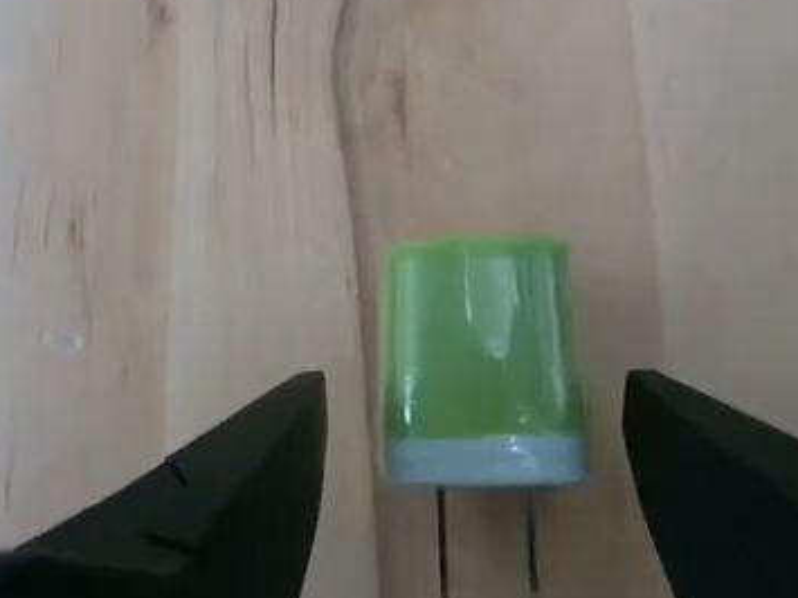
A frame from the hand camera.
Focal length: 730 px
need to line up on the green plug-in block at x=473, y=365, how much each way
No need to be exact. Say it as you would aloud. Left zero centimetres and up one centimetre
